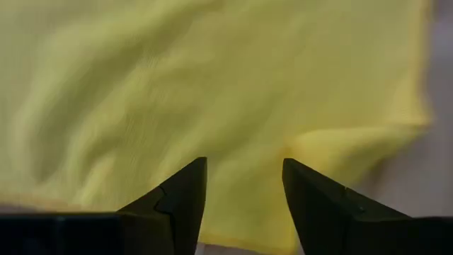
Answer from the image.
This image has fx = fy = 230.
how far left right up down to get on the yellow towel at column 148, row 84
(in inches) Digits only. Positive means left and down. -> (2.3, -1.3)
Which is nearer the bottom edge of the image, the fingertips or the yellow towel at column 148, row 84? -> the fingertips
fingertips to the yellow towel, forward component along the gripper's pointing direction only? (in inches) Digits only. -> 1.7
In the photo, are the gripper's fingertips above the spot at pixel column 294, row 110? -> no
